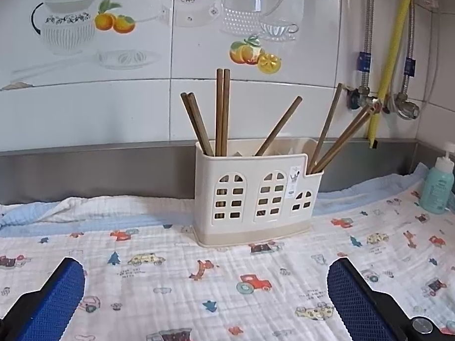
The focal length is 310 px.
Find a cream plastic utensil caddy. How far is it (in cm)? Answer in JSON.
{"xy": [247, 199], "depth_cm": 41.6}
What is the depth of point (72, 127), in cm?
47.0
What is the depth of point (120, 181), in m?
0.501
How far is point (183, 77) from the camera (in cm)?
48.6
